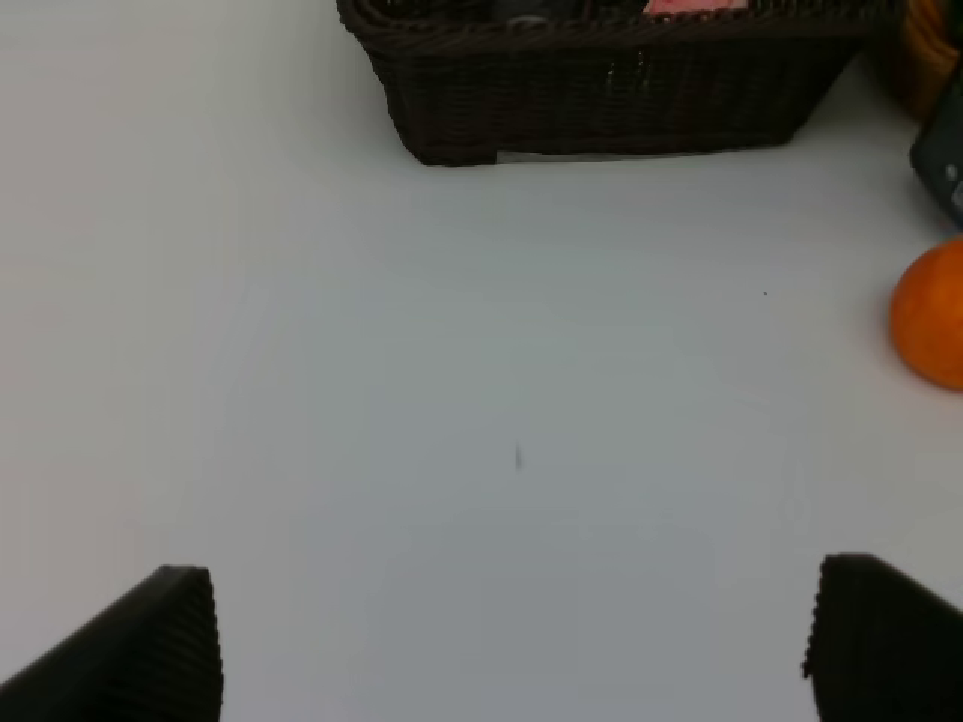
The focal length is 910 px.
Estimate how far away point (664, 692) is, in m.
0.369
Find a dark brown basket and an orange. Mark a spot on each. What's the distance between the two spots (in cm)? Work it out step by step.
Dark brown basket: pixel (719, 78), depth ≈ 50.0 cm
Orange: pixel (927, 297), depth ≈ 44.6 cm
Difference in the image plane ≈ 15.0 cm
Depth difference = 50.0 - 44.6 = 5.4 cm
Total distance = √(difference in the image plane² + depth difference²) = √(15.0² + 5.4²) = 15.9 cm
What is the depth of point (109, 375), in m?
0.445
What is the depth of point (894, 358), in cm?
47.3
